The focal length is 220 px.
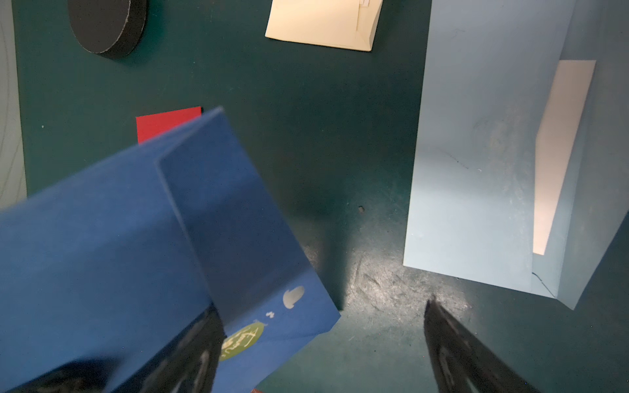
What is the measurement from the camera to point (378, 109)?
197mm

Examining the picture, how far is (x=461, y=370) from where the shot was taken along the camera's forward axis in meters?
0.076

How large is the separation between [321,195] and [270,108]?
10.1 cm

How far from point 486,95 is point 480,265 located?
12.7 centimetres

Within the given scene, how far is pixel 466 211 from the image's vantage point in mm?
180

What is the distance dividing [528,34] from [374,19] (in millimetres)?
114

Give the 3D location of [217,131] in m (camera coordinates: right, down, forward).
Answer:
(-0.028, -0.016, 0.061)

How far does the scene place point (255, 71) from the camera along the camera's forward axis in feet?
0.764

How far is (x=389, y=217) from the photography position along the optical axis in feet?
0.659

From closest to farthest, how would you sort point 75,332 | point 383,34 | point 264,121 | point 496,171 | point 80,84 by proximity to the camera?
point 75,332 → point 496,171 → point 383,34 → point 264,121 → point 80,84

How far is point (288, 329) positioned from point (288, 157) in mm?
145

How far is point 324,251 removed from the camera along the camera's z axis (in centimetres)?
22.3

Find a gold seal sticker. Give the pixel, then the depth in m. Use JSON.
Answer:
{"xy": [242, 340], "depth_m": 0.121}

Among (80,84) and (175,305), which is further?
(80,84)

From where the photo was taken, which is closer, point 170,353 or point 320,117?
point 170,353

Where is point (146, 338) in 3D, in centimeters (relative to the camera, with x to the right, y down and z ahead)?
(-6.4, 5.0, 8.1)

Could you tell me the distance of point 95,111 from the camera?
0.318m

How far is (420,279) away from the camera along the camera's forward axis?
0.196 meters
